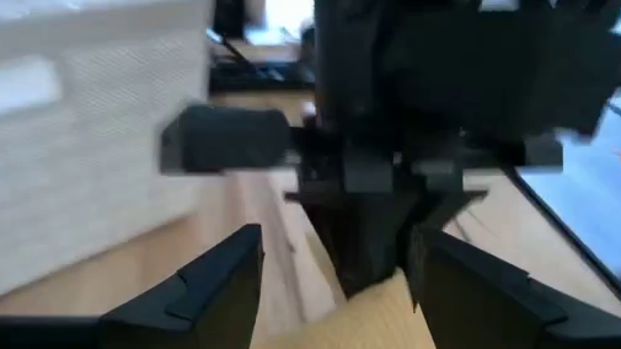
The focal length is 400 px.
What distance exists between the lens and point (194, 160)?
4.53 inches

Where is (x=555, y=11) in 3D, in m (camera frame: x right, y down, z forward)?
(0.064, -0.043, 0.107)

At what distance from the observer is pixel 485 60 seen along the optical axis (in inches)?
4.76

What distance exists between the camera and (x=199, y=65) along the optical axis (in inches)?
10.95

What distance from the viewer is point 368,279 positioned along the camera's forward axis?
16.8cm

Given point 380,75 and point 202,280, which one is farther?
point 380,75

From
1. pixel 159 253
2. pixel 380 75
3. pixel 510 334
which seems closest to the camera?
pixel 510 334

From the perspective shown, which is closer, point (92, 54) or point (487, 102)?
point (487, 102)

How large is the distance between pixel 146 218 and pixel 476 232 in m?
0.32

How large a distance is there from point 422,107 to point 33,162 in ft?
0.76

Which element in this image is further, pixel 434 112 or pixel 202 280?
pixel 434 112

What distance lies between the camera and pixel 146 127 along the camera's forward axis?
11.01 inches

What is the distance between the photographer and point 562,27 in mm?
110

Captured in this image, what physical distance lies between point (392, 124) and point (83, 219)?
0.825ft

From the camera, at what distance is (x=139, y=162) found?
0.29m

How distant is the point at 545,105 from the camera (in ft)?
0.38

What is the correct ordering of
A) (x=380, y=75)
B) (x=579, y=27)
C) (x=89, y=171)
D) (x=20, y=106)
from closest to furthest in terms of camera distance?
(x=579, y=27)
(x=380, y=75)
(x=20, y=106)
(x=89, y=171)

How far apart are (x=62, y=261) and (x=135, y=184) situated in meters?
0.09

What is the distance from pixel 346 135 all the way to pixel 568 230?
39.9cm

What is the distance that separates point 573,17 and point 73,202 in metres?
0.30

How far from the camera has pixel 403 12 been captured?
0.14 m

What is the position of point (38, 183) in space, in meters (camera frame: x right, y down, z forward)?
(-0.176, 0.006, 0.246)

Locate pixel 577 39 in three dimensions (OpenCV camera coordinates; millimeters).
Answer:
(74, -38, 115)
